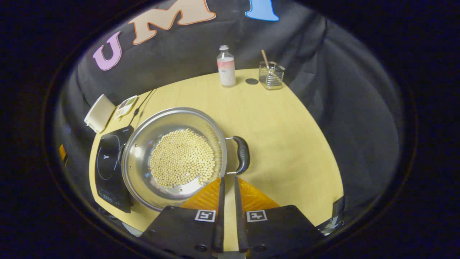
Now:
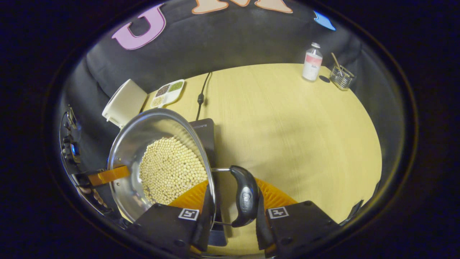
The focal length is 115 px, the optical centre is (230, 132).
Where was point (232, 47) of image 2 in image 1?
[166, 67]
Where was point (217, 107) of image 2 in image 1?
[145, 117]
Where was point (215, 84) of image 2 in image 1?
[152, 99]
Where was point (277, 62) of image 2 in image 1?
[208, 73]
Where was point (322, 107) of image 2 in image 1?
[224, 109]
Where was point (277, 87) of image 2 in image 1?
[190, 97]
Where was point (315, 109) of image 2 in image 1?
[213, 112]
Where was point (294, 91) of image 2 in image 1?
[202, 98]
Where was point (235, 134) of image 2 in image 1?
hidden
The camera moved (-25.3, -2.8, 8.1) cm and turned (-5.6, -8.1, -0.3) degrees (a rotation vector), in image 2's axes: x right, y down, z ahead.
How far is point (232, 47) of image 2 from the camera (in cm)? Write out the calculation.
Match in image 1: (166, 67)
Lens distortion: too large to triangulate
Estimated depth ~ 32.1 cm
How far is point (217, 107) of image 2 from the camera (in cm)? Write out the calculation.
Match in image 1: (145, 117)
Lens distortion: too large to triangulate
Estimated depth ~ 32.6 cm
